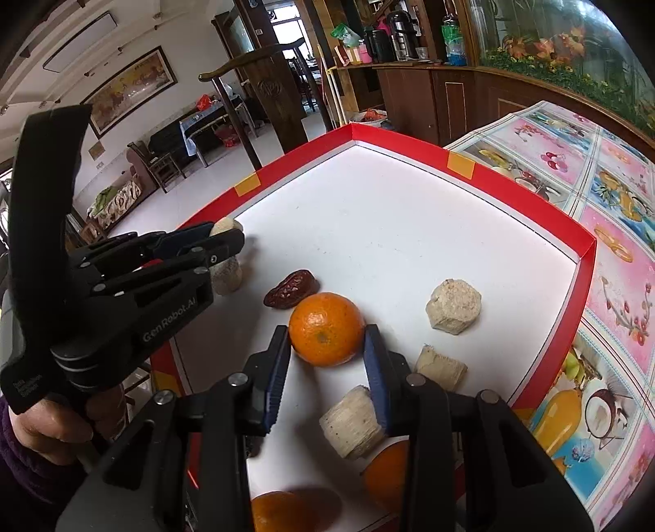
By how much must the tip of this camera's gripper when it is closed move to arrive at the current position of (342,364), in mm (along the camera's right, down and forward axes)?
(8, 10, -10)

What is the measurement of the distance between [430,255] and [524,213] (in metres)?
0.085

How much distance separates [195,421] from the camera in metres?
0.062

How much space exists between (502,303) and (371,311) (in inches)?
2.99

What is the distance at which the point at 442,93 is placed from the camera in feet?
3.143

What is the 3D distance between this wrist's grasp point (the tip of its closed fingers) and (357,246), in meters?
0.065

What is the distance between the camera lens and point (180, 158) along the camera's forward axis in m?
3.038

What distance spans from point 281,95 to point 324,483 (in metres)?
1.078

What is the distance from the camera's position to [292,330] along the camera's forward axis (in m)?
0.111

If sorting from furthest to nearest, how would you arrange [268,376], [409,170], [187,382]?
1. [409,170]
2. [187,382]
3. [268,376]

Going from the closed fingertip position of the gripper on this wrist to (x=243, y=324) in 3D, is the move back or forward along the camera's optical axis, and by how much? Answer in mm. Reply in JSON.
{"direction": "forward", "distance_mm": 19}

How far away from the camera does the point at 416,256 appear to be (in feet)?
0.483

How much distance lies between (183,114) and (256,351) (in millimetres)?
4931

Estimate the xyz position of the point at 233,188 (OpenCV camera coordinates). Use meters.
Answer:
(-0.082, -0.073, 0.209)

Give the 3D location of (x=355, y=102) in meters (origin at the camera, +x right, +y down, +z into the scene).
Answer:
(0.239, -1.283, 1.611)

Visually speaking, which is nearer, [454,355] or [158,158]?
[454,355]

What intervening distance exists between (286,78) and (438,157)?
3520mm

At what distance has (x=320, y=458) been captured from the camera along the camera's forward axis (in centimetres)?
9.2

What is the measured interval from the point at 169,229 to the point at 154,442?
2530 mm

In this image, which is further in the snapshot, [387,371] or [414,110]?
[414,110]

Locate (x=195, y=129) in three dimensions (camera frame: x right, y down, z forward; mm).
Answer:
(-1703, -1843, 2626)

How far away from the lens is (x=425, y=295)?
13.0cm

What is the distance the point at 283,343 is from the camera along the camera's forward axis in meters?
0.104

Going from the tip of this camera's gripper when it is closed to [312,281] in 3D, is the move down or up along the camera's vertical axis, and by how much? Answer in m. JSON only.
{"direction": "up", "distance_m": 0.030}

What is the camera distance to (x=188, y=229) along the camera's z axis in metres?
0.159

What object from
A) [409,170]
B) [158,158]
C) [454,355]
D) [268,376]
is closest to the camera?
[268,376]

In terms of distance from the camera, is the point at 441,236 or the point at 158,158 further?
the point at 158,158
